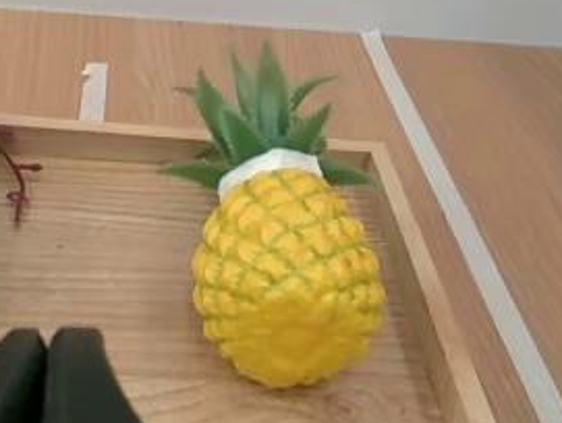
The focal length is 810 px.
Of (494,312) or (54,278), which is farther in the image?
(494,312)

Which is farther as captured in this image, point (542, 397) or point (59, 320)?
point (542, 397)

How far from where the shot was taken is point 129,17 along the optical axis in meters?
0.47

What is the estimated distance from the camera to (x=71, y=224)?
1.020 ft

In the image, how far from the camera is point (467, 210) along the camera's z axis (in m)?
0.38

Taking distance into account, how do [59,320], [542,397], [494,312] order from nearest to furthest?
[59,320], [542,397], [494,312]

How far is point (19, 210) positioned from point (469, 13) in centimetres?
31.9

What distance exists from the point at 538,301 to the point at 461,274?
30mm

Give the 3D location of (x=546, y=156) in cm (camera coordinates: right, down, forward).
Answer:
(13.1, -2.9, 43.2)

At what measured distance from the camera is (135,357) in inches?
10.59

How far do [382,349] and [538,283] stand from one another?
9.2cm

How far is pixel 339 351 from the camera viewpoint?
25.1cm

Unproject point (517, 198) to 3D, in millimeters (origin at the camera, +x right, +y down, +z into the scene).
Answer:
(107, -7, 397)

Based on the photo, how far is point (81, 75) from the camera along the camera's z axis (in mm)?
413

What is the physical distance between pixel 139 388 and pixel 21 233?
8.4 cm

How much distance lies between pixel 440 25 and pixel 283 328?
32.4 cm

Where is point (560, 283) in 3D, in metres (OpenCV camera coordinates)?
(0.112, 0.028, 0.356)

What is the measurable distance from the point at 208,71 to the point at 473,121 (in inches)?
5.64

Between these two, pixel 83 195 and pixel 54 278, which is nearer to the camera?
pixel 54 278

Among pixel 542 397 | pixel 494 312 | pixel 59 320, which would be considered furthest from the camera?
pixel 494 312

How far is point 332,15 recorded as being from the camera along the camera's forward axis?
1.626ft

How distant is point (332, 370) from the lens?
0.847 ft

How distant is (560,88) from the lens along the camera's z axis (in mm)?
492
